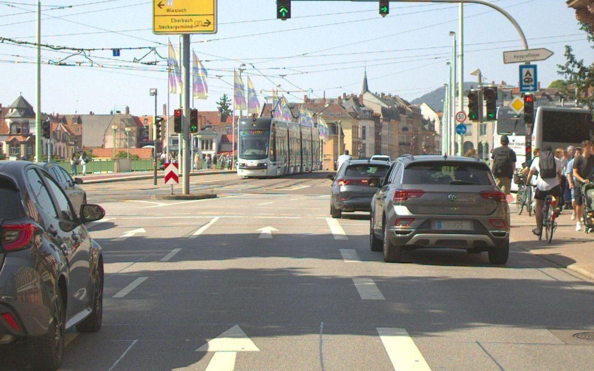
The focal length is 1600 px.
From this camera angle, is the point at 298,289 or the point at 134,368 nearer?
the point at 134,368

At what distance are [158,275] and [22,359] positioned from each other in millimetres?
9894

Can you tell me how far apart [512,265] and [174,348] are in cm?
1072

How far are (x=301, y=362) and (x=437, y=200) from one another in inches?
423

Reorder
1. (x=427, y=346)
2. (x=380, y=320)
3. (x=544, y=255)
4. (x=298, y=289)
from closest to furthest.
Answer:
1. (x=427, y=346)
2. (x=380, y=320)
3. (x=298, y=289)
4. (x=544, y=255)

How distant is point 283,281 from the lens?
19.1 m

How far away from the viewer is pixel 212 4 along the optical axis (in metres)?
56.9

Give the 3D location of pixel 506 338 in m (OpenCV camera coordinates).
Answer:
(1.76, 1.27, 13.52)

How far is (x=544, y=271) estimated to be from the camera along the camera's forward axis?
21462mm

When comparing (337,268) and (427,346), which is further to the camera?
(337,268)

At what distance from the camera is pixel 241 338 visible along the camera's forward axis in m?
13.1

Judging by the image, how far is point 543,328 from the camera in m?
14.3

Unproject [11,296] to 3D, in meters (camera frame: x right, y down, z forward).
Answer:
(-1.82, 0.71, 10.23)

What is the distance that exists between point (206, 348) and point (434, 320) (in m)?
3.14

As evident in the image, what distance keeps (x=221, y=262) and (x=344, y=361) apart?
1050 centimetres

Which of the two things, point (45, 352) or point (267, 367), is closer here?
point (45, 352)

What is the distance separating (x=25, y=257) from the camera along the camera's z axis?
10.3 meters

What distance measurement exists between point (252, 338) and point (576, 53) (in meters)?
36.7

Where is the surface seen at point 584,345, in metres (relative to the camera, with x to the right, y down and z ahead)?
(2.33, 1.29, 13.04)

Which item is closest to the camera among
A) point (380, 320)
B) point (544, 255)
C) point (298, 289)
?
point (380, 320)

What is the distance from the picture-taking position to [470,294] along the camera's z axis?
1755cm

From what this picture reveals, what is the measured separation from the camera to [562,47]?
4387cm

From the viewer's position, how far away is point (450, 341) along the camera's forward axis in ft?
42.9
